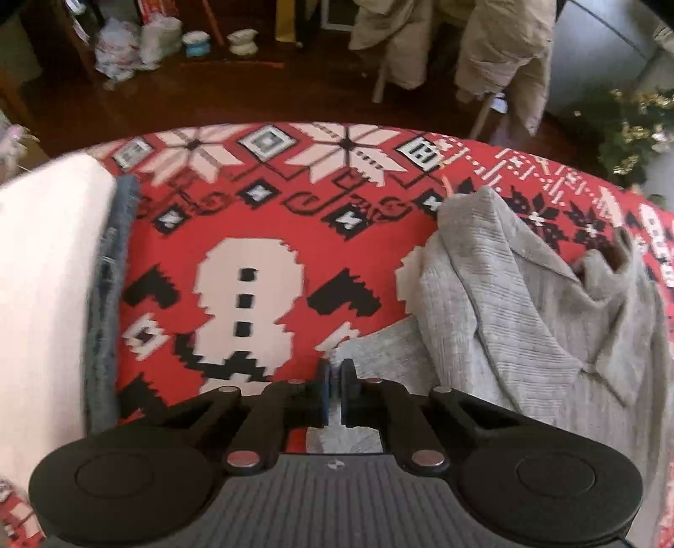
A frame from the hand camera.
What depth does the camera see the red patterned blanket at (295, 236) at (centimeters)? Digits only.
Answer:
20.6
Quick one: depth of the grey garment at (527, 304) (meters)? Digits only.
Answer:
0.188
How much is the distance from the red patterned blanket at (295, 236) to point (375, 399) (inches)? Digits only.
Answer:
5.4
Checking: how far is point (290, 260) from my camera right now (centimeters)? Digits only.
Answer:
20.1
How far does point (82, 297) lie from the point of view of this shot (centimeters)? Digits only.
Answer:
13.2
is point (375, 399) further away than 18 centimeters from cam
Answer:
nope
